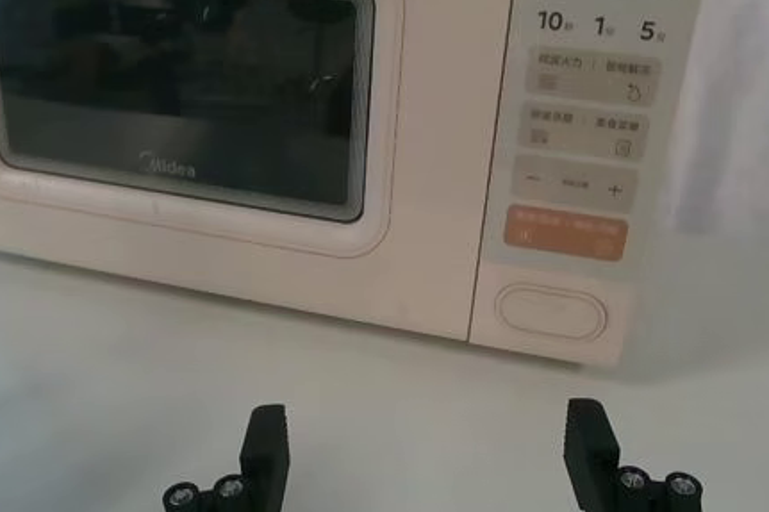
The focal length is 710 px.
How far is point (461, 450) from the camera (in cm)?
32.8
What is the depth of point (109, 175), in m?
0.401
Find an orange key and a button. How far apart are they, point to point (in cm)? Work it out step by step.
Orange key: pixel (564, 234), depth ≈ 34.6 cm
Button: pixel (550, 311), depth ≈ 36.3 cm
Difference in the image plane ≈ 4.1 cm
Depth difference = 36.3 - 34.6 = 1.7 cm
Straight-line distance = √(difference in the image plane² + depth difference²) = √(4.1² + 1.7²) = 4.4 cm
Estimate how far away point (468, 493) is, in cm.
30.5
